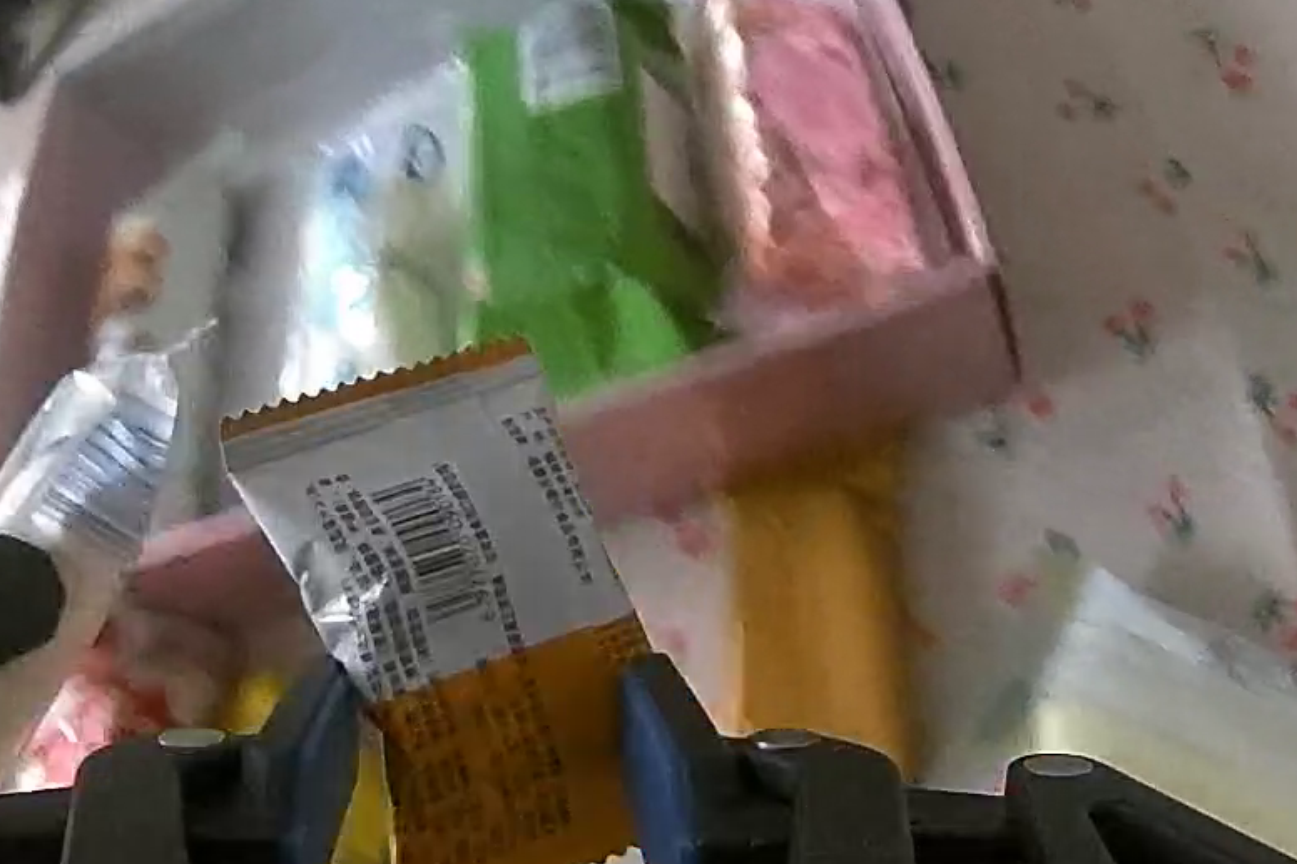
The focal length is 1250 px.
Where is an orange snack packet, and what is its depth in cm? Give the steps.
Pixel: (435, 532)
Endpoints: (348, 672), (612, 567)
Size in the image = √((612 − 348)² + (672 − 567)²) = 284 px
Actual size ≈ 3.0 cm
Distance = focal length × actual size / size in the image = 1250 × 3.0 / 284 = 13.2 cm
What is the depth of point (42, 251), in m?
0.356
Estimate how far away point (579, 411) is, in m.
0.225
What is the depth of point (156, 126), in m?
0.399
